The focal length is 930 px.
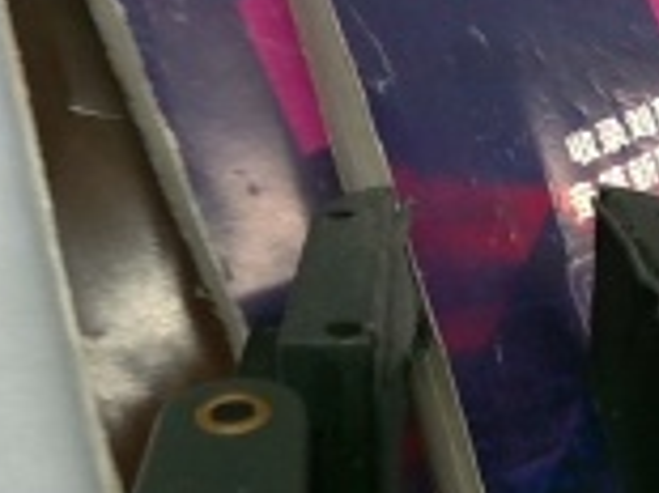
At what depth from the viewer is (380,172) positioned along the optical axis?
0.324ft

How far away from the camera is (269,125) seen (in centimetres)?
10.4

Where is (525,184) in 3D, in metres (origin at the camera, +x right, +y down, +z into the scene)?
(0.023, -0.007, 0.104)

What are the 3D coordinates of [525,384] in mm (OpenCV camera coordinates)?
(21, 14, 96)

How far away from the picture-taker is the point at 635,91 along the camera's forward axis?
0.116m

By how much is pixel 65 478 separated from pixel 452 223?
58mm

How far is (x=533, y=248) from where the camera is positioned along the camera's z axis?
0.332 feet

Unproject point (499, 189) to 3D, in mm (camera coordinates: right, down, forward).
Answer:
(19, -7, 103)

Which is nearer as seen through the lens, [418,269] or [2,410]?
[418,269]

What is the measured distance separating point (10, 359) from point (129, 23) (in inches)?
1.81

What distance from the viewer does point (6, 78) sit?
5.20 inches

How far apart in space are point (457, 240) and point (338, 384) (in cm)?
3.0

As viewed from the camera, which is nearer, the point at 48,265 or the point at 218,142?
the point at 218,142

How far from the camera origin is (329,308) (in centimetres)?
7.9

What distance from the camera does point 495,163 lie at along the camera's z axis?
104 millimetres

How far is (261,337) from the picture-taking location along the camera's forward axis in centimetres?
8.9

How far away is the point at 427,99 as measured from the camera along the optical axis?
10.5cm

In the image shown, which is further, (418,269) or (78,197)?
(78,197)
